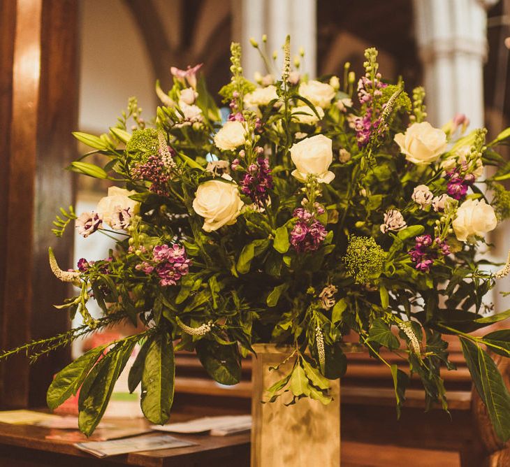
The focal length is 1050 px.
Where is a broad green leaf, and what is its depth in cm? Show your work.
Position in the image: (158, 380)
Opposite edges: (156, 424), (161, 333)
Apparent size = sqrt((161 - 156)^2 + (424 - 333)^2) = 91 px
True size: about 13.2 cm
Distance from the camera = focal length * true size / apparent size = 1050 * 13.2 / 91 = 152.3 cm
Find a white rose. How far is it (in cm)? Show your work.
Position in the image: (217, 204)
Opposite edges: (216, 229), (217, 180)
Apparent size = sqrt((217 - 216)^2 + (229 - 180)^2) = 49 px
True size: about 7.3 cm
Distance from the camera = focal length * true size / apparent size = 1050 * 7.3 / 49 = 156.4 cm
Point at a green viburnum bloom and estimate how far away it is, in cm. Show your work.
Position in the image: (363, 259)
Opposite edges: (363, 237), (363, 283)
Apparent size = 283 - 237 = 46 px
True size: about 6.7 cm
Distance from the camera = focal length * true size / apparent size = 1050 * 6.7 / 46 = 152.9 cm
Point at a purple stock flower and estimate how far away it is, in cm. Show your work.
Position in the image: (258, 182)
Opposite edges: (256, 204), (260, 157)
Apparent size = sqrt((260 - 256)^2 + (204 - 157)^2) = 47 px
True size: about 7.0 cm
Distance from the camera = focal length * true size / apparent size = 1050 * 7.0 / 47 = 156.4 cm
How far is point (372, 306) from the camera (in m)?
1.60
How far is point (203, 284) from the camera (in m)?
1.59
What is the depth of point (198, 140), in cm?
176.4
